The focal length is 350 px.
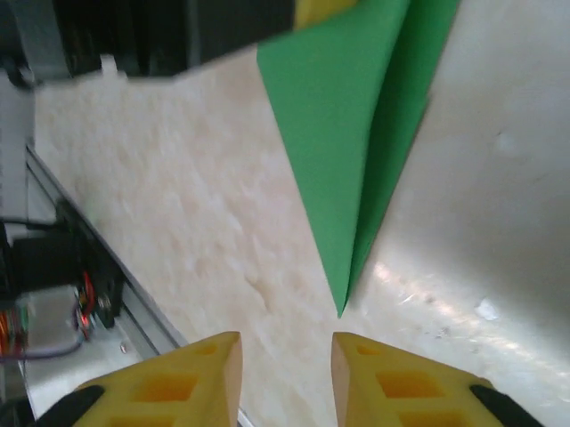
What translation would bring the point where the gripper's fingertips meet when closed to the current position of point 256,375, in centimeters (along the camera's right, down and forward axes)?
(-1.8, 5.9, 11.5)

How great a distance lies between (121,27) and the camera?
0.103 m

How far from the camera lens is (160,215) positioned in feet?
0.903

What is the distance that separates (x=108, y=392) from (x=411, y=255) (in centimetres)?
11.0

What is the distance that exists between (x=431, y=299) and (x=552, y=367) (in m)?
0.040

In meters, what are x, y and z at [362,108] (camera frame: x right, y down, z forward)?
(0.032, -0.045, 0.145)

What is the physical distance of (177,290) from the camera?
0.266 meters

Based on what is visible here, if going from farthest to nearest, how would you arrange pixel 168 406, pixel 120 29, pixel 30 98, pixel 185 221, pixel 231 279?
pixel 30 98 > pixel 185 221 > pixel 231 279 > pixel 120 29 > pixel 168 406

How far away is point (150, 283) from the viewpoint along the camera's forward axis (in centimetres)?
29.8

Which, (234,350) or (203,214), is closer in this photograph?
(234,350)

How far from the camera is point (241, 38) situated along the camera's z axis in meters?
0.106

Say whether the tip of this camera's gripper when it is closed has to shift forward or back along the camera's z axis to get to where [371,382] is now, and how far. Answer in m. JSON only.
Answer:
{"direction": "back", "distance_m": 0.028}

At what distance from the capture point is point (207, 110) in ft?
0.726

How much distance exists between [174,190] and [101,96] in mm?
164

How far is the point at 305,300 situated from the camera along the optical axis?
175 millimetres

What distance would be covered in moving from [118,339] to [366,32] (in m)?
0.354

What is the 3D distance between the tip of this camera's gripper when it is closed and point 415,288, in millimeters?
66

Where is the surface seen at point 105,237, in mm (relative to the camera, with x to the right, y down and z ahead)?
(-187, 21, 363)

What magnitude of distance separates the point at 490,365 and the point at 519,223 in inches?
1.96

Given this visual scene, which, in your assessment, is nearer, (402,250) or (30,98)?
(402,250)

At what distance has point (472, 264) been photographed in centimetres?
12.0

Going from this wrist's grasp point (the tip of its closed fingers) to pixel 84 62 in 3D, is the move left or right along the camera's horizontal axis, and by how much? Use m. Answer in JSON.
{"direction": "left", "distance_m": 0.055}

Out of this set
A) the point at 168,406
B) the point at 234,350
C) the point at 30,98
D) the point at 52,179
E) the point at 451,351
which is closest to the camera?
the point at 168,406

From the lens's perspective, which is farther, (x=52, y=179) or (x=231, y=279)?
(x=52, y=179)

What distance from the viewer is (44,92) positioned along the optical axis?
0.489m

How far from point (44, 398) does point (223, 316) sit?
656mm

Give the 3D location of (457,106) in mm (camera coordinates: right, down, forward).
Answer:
(59, -38, 120)
